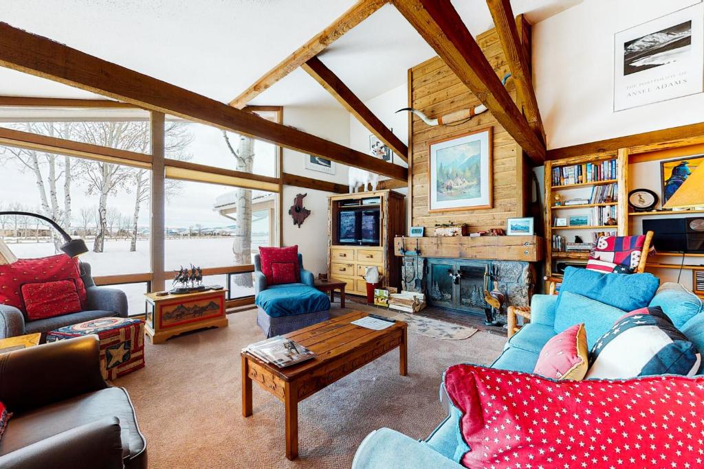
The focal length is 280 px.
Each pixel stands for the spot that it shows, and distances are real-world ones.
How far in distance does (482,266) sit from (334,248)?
259 cm

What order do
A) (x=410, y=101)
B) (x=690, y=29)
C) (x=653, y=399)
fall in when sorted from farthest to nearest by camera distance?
(x=410, y=101)
(x=690, y=29)
(x=653, y=399)

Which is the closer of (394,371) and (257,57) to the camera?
(394,371)

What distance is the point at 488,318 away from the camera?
11.5 feet

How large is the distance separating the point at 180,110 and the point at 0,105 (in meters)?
2.12

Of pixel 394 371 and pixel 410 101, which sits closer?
pixel 394 371

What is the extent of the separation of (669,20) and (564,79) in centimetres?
92

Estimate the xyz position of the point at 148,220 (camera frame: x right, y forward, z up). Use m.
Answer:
(-2.70, 3.68, 0.18)

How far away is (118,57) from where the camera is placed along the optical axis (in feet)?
8.59

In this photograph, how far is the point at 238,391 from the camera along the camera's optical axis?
6.54 ft

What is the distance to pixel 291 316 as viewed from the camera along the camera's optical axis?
9.86 ft

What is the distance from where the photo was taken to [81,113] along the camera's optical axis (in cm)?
326

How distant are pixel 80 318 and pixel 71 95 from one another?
2.58 m

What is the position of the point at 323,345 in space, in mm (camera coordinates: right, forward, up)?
(-185, 1799, -724)

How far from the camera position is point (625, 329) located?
3.05ft

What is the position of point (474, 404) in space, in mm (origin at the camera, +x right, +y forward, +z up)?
(252, 570, -351)

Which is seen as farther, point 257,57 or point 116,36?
point 257,57

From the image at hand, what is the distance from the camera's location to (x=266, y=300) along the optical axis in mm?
3002

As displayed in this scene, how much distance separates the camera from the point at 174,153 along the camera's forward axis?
388 cm

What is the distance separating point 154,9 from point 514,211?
420cm

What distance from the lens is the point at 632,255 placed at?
2.43 m

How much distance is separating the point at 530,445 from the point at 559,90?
14.7ft

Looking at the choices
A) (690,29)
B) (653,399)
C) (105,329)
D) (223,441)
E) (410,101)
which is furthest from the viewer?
(410,101)
